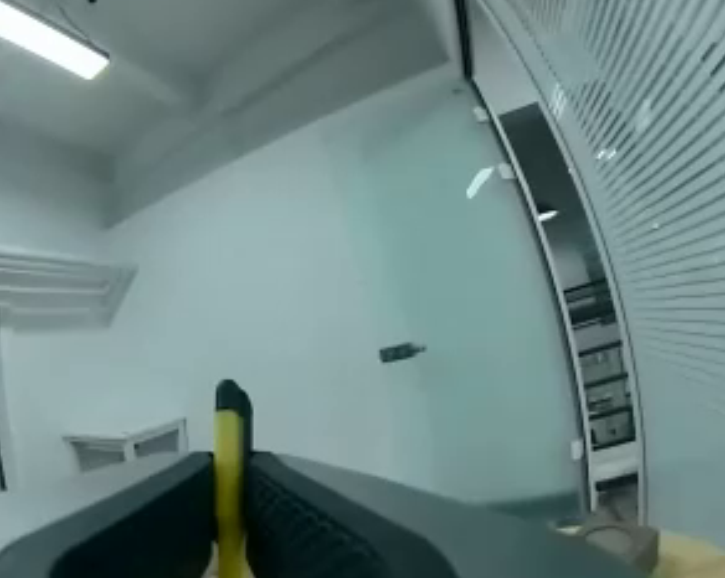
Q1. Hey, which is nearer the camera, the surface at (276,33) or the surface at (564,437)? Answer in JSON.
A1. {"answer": "surface at (564,437)"}

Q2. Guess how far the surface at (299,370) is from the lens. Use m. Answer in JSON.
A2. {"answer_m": 2.17}

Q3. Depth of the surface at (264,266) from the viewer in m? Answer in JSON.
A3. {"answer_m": 2.29}

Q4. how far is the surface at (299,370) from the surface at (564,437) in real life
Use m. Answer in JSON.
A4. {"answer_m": 1.43}

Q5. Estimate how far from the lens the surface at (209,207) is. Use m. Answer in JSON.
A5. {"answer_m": 2.46}

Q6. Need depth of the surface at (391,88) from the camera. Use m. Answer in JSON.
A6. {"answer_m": 2.14}

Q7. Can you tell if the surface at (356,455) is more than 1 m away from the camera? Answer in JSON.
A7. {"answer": true}

